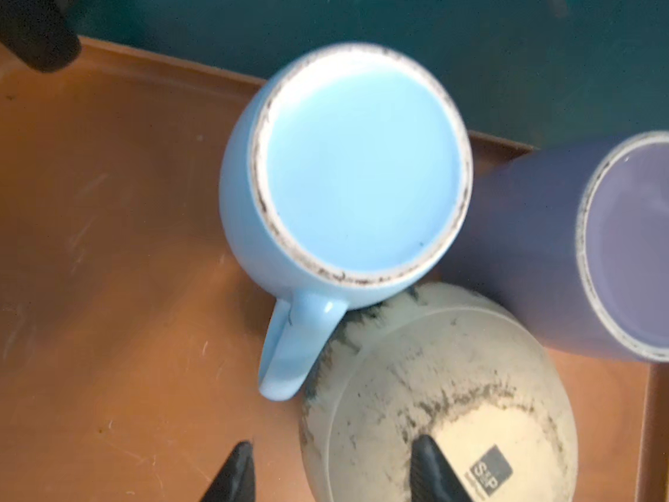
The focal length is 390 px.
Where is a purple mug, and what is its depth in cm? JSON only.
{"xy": [607, 235], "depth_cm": 13.4}
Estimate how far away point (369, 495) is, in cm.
12.5
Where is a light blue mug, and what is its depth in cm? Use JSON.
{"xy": [348, 156], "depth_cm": 9.9}
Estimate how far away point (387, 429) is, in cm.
12.5
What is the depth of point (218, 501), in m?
0.072
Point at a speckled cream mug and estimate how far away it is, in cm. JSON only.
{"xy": [430, 363], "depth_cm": 12.9}
